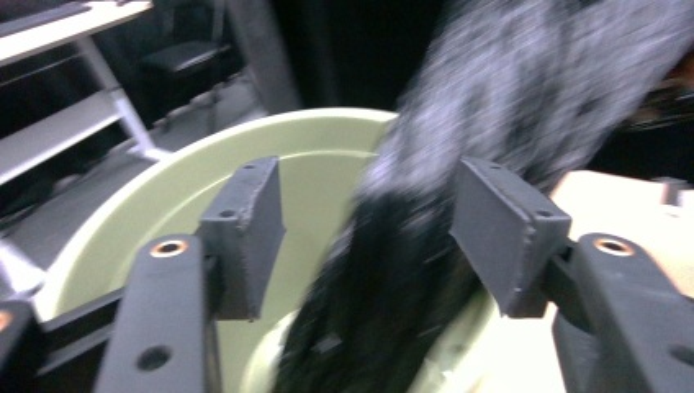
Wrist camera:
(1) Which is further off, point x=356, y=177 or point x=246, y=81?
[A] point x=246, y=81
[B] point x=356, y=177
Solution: A
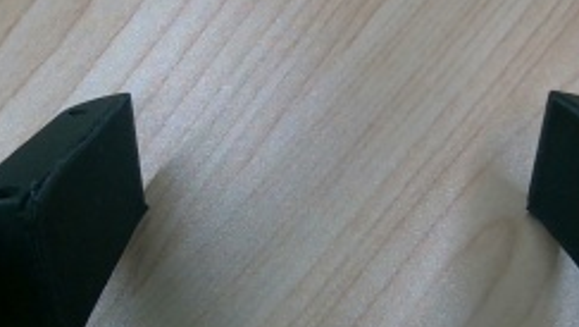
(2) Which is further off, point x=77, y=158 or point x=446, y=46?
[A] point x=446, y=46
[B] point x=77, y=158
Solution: A
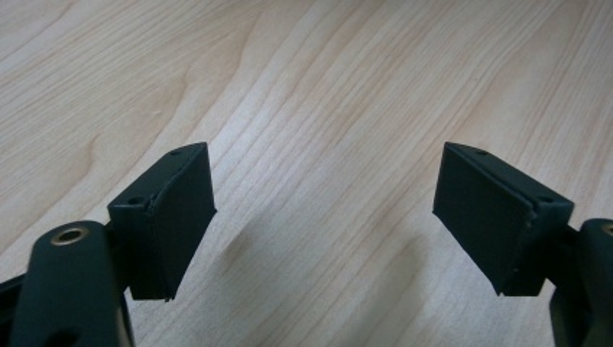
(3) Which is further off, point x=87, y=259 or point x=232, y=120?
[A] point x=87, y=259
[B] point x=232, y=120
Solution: B
